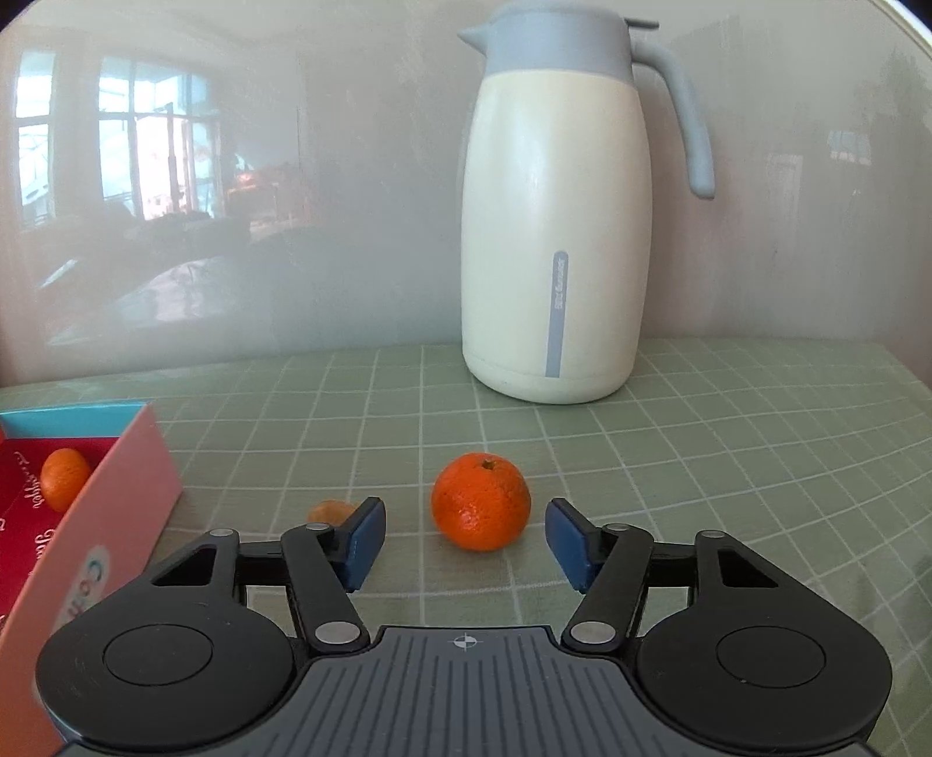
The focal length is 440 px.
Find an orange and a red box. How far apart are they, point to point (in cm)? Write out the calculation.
Orange: at (481, 501), depth ~ 16.8 cm
Red box: at (111, 513), depth ~ 13.9 cm
Gap across the image ~ 16.1 cm
Depth gap = 16.8 - 13.9 = 2.9 cm
Distance = sqrt(gap across the image**2 + depth gap**2) = sqrt(16.1**2 + 2.9**2) = 16.4 cm
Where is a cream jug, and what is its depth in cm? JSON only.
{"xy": [557, 232], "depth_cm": 22.9}
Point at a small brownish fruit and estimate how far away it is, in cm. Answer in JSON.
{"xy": [331, 512], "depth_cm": 16.9}
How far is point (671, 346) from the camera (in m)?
0.367
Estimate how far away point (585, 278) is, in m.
0.239
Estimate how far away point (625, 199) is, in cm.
22.7
